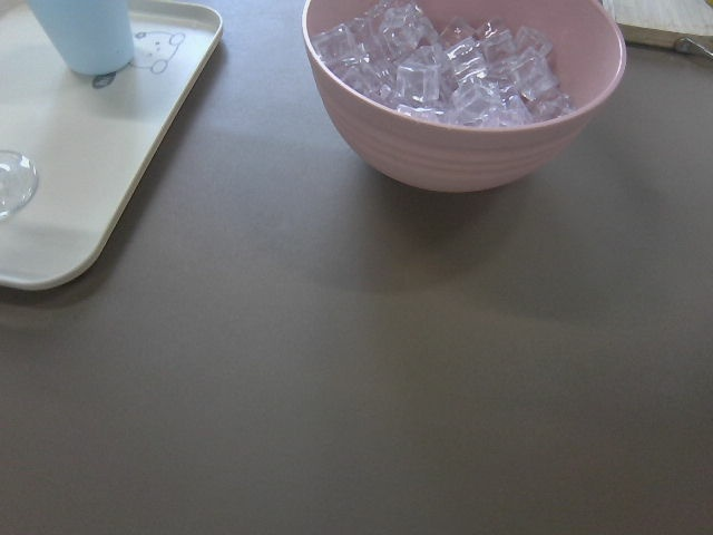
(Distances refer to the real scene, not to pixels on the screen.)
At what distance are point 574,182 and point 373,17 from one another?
19.1 cm

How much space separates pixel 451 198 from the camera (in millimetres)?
377

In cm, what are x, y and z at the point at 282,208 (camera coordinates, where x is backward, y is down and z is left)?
(-36.0, -4.3, 5.2)

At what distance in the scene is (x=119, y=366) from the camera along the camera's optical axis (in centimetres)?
29.2

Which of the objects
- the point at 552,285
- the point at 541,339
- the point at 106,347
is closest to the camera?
the point at 106,347

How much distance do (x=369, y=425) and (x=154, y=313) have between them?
0.470ft

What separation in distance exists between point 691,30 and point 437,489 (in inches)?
19.36

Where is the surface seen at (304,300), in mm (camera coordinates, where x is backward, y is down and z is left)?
(-322, 18, 33)

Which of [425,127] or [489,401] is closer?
[425,127]

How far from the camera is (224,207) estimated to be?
0.357 m

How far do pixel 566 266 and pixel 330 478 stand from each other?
0.681 feet

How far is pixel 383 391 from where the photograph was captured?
295 mm

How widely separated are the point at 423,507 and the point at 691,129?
1.271 ft

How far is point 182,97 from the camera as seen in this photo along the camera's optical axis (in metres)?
0.402

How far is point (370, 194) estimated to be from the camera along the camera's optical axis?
373mm

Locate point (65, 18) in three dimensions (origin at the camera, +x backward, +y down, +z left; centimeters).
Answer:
(-37.1, -18.2, 21.0)

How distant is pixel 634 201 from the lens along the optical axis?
1.274 feet

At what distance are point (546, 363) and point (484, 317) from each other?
46 mm

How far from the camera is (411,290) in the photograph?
332 millimetres

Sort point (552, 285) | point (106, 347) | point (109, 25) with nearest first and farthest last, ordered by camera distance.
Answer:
point (106, 347) < point (552, 285) < point (109, 25)

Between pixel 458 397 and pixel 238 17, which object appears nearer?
pixel 458 397

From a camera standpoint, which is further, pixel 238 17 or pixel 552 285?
pixel 238 17

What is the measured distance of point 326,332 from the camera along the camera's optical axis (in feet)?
1.023
